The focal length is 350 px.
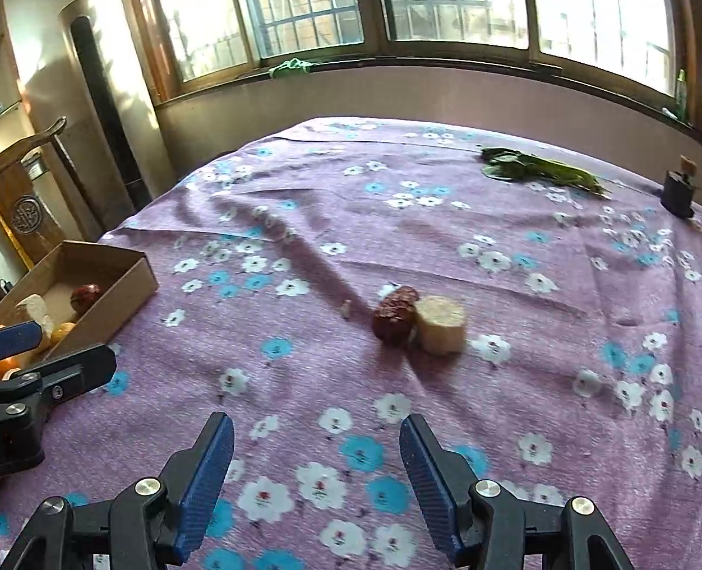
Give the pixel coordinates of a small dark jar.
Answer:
[678,189]

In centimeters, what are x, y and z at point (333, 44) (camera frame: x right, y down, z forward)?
(-4.8, -115.7, 135.3)

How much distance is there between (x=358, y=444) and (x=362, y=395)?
0.099ft

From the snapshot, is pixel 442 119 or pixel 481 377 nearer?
pixel 481 377

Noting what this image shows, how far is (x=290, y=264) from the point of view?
29.6 cm

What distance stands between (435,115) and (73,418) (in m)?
1.351

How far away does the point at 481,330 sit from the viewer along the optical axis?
0.217 meters

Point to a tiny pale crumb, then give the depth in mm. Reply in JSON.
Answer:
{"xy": [347, 307], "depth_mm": 241}

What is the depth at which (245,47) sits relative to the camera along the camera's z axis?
1.372m

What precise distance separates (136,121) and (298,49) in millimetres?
942

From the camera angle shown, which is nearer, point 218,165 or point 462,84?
point 218,165

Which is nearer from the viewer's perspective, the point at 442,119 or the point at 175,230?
the point at 175,230

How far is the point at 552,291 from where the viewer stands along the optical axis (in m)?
0.238

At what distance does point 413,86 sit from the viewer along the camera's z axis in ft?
3.724

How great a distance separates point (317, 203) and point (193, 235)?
14.2 cm

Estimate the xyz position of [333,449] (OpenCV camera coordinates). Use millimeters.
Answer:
(-8, 85, 164)

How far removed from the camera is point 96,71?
1165 millimetres

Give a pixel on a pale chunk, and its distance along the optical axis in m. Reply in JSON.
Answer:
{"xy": [441, 325], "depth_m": 0.193}

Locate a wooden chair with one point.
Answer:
[14,195]

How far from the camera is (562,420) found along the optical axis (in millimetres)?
160

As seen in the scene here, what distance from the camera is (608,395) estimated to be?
164mm
